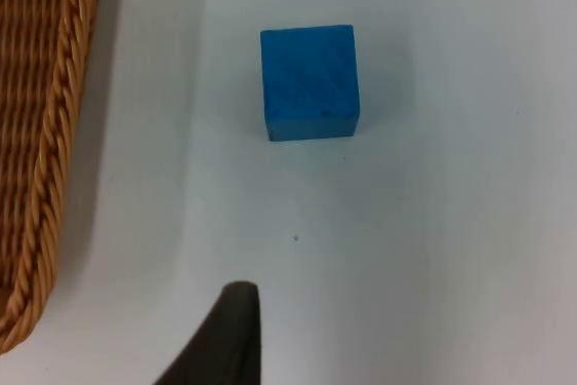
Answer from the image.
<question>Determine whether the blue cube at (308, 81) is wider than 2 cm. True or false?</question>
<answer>true</answer>
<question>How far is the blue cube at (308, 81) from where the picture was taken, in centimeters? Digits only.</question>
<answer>32.1</answer>
